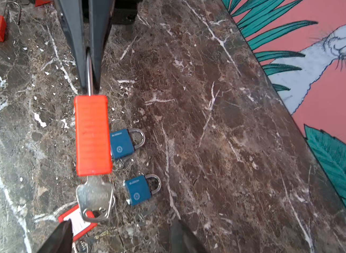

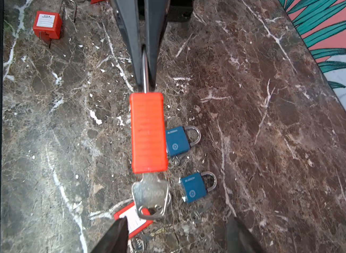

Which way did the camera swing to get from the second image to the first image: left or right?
right

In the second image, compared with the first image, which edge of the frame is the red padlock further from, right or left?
left

